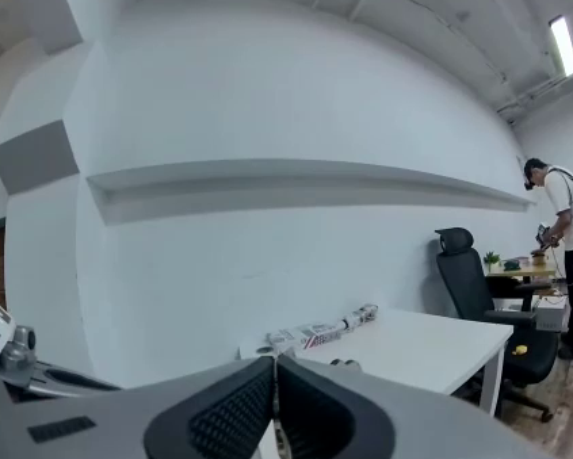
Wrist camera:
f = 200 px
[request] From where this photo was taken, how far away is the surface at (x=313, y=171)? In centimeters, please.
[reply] 98.2 cm.
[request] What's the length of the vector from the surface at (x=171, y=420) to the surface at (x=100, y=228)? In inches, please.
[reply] About 37.9 in apart.
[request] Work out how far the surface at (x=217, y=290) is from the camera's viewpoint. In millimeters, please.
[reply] It's 780 mm away.
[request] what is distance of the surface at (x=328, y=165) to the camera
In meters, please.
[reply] The surface at (x=328, y=165) sits about 0.947 m away.
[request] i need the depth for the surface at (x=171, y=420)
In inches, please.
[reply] Its depth is about 1.6 in.
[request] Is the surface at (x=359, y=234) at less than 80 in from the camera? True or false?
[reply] True.
